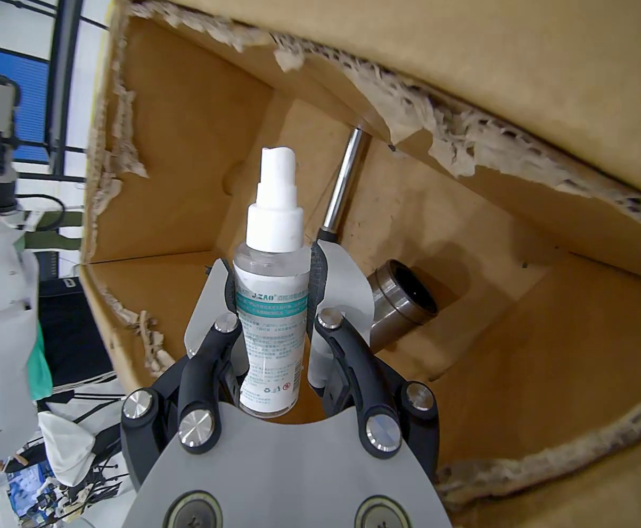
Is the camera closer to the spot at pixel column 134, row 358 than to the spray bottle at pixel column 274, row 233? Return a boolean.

false

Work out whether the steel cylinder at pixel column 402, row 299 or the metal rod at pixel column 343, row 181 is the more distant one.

metal rod

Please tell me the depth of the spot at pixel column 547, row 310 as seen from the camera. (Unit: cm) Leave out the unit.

14.6

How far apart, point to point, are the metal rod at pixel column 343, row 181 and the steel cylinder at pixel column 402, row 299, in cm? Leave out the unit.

11.8

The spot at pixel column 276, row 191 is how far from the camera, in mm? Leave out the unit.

104

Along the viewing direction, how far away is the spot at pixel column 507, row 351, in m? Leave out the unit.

0.154

